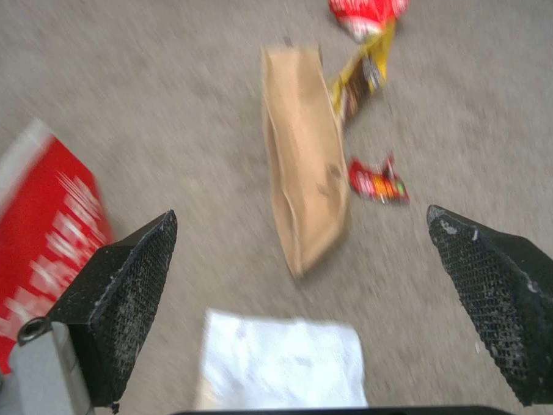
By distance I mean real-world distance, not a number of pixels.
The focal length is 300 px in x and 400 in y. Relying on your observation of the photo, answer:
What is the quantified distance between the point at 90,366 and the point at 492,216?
0.41 meters

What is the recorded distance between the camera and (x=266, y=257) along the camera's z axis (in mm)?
299

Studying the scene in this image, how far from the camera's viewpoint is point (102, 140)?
0.34 m

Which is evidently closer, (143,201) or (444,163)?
(143,201)

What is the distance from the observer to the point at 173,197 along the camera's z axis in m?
0.32

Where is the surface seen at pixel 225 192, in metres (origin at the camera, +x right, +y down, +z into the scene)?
(-0.057, -0.013, 0.329)

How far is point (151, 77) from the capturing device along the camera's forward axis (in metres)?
0.41

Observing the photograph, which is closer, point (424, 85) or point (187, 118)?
point (187, 118)

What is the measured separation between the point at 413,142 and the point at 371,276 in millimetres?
180

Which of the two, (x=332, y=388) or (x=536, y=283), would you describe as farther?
(x=332, y=388)

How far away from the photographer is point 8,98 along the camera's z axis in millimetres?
359

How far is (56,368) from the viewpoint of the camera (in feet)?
0.20

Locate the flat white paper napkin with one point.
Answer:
[283,363]

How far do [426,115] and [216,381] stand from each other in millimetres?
394

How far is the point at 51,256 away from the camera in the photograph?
0.715ft

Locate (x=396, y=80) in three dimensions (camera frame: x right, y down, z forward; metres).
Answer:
(0.190, -0.151, 0.471)

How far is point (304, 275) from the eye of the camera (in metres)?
0.30

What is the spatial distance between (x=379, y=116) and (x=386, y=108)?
0.02 meters
